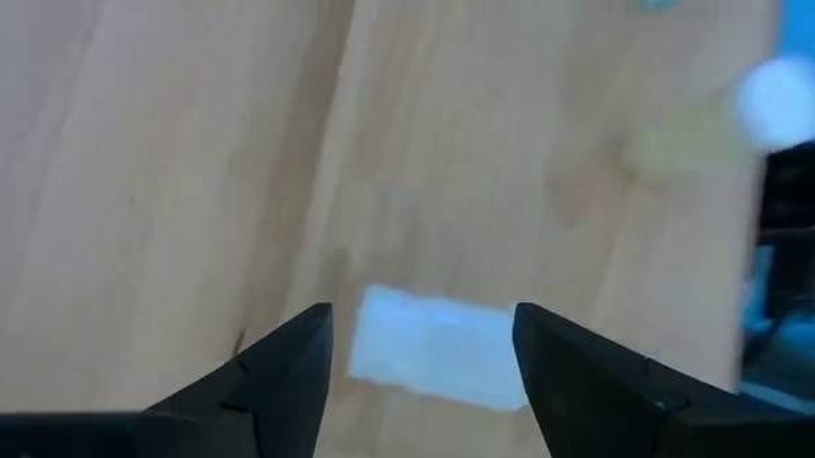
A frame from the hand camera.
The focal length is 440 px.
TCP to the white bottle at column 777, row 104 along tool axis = 4.3 centimetres
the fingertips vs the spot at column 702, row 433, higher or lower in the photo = higher
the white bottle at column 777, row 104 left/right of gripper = right
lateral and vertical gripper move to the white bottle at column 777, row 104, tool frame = right 10.9 centimetres, then up 5.1 centimetres
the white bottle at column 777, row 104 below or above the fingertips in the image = above
